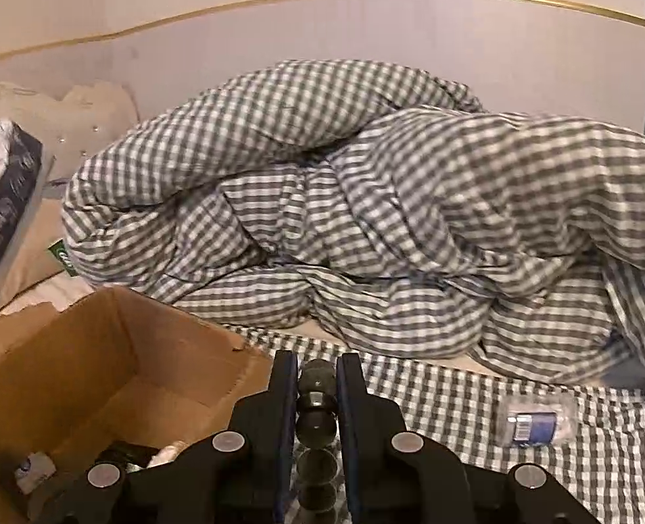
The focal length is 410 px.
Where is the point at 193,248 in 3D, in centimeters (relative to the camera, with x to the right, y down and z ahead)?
(-19.2, -2.0, 58.7)

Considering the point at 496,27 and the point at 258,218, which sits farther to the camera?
the point at 496,27

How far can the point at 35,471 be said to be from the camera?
0.993 ft

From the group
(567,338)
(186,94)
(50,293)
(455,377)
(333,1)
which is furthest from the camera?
(186,94)

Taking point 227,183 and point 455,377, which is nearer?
point 455,377

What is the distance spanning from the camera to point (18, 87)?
103.8cm

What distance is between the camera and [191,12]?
1296 millimetres

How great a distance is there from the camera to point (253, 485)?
0.067 m

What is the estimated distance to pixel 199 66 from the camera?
1397mm

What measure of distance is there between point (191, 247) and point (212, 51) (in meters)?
1.108

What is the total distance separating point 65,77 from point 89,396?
1.423 meters

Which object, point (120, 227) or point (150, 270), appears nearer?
point (120, 227)

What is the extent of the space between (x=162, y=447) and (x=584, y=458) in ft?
1.624

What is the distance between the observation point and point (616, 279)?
15.36 inches

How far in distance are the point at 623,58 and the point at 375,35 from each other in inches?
32.55

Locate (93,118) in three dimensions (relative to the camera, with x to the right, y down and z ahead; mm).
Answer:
(-908, -569, 1360)

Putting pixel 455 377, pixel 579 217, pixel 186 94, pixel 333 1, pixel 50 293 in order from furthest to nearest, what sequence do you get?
pixel 186 94 > pixel 333 1 > pixel 50 293 > pixel 455 377 > pixel 579 217

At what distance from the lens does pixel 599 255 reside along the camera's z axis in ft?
1.399

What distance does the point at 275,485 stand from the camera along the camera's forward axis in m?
0.067

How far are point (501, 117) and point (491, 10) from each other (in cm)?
90.7

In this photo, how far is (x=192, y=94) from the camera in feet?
4.799

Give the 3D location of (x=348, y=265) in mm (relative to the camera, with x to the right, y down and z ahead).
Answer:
(36, 5, 562)

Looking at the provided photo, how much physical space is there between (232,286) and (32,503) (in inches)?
16.64
